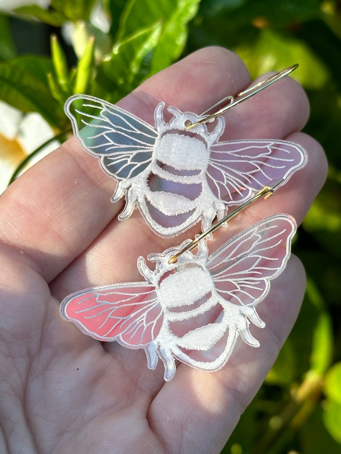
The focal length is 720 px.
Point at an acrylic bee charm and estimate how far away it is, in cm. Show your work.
Pixel: (178, 164)
Edge pixels: (76, 135), (283, 184)
Span in the image = sqrt((283 - 76)**2 + (184 - 135)**2) = 213 px
Actual span ~ 5.3 cm
Distance from the camera = focal length * actual span / span in the image = 720 * 5.3 / 213 = 17.9 cm
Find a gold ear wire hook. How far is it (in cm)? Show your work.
Pixel: (227, 218)
Edge pixels: (168, 261), (284, 179)
Span in the image = sqrt((284 - 168)**2 + (261 - 179)**2) = 142 px
Actual span ~ 3.5 cm
Distance from the camera = focal length * actual span / span in the image = 720 * 3.5 / 142 = 17.7 cm
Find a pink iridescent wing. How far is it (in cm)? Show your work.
Pixel: (117, 313)
Edge pixels: (60, 307), (162, 318)
Span in the image = sqrt((162 - 60)**2 + (318 - 307)**2) = 103 px
Actual span ~ 2.4 cm
Distance from the camera = focal length * actual span / span in the image = 720 * 2.4 / 103 = 16.8 cm
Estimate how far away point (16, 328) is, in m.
0.158
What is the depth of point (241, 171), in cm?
18.4
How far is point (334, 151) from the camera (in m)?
0.235
